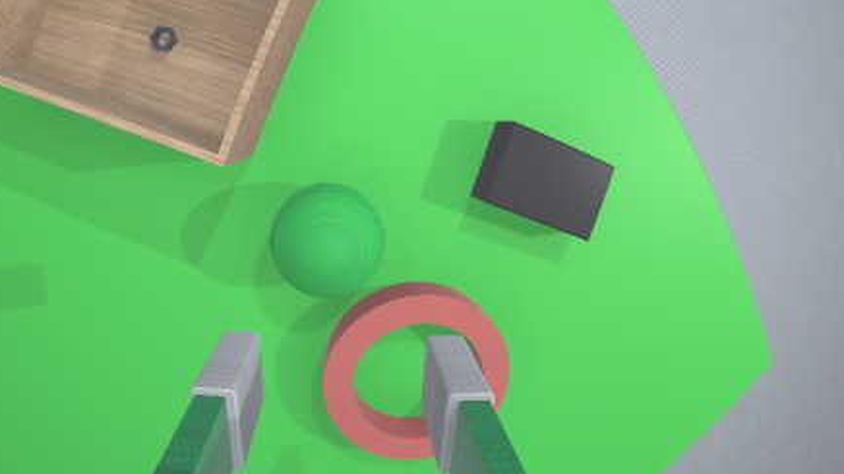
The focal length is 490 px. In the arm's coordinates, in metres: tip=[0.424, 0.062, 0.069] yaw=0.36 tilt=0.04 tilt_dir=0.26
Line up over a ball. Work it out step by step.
Ball: pixel (328, 240)
Where the gripper would land: (335, 273)
Error right in the image: about -0.004 m
Error up in the image: about 0.014 m
Image right, in the arm's axes = (cos(yaw), sin(yaw)) = (cos(0.36), sin(0.36)) = (0.936, 0.352)
Image up, in the arm's axes = (-sin(yaw), cos(yaw)) = (-0.352, 0.936)
Move = error right * image right + error up * image up = -0.004 * (0.936, 0.352) + 0.014 * (-0.352, 0.936) = (-0.009, 0.012) m
Goal = tip + move = (0.424, 0.062) + (-0.009, 0.012) = (0.415, 0.074) m
Length of the move = sqrt((-0.009)^2 + 0.012^2) = 0.015 m
Lined up before moving (within 0.02 m)? 0.015 < 0.02, so yes
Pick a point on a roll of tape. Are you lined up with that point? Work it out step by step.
Roll of tape: pixel (384, 318)
Where the gripper would land: (335, 273)
Error right in the image: about 0.026 m
Error up in the image: about -0.034 m
Image right, in the arm's axes = (cos(yaw), sin(yaw)) = (cos(0.36), sin(0.36)) = (0.936, 0.352)
Image up, in the arm's axes = (-sin(yaw), cos(yaw)) = (-0.352, 0.936)
Move = error right * image right + error up * image up = 0.026 * (0.936, 0.352) + (-0.034) * (-0.352, 0.936) = (0.036, -0.023) m
Goal = tip + move = (0.424, 0.062) + (0.036, -0.023) = (0.460, 0.039) m
Length of the move = sqrt(0.036^2 + (-0.023)^2) = 0.043 m
Lined up (within 0.02 m)? 0.043 >= 0.02, so no
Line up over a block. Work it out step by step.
Block: pixel (542, 178)
Where the gripper would land: (335, 273)
Error right in the image: about 0.107 m
Error up in the image: about 0.042 m
Image right, in the arm's axes = (cos(yaw), sin(yaw)) = (cos(0.36), sin(0.36)) = (0.936, 0.352)
Image up, in the arm's axes = (-sin(yaw), cos(yaw)) = (-0.352, 0.936)
Move = error right * image right + error up * image up = 0.107 * (0.936, 0.352) + 0.042 * (-0.352, 0.936) = (0.085, 0.077) m
Goal = tip + move = (0.424, 0.062) + (0.085, 0.077) = (0.509, 0.139) m
Length of the move = sqrt(0.085^2 + 0.077^2) = 0.115 m
Lined up before moving (within 0.02 m)? 0.115 >= 0.02, so no
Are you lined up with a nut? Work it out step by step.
Nut: pixel (155, 39)
Where the gripper would land: (335, 273)
Error right in the image: about -0.099 m
Error up in the image: about 0.113 m
Image right, in the arm's axes = (cos(yaw), sin(yaw)) = (cos(0.36), sin(0.36)) = (0.936, 0.352)
Image up, in the arm's axes = (-sin(yaw), cos(yaw)) = (-0.352, 0.936)
Move = error right * image right + error up * image up = -0.099 * (0.936, 0.352) + 0.113 * (-0.352, 0.936) = (-0.132, 0.071) m
Goal = tip + move = (0.424, 0.062) + (-0.132, 0.071) = (0.292, 0.133) m
Length of the move = sqrt((-0.132)^2 + 0.071^2) = 0.150 m
Lined up (within 0.02 m)? 0.150 >= 0.02, so no
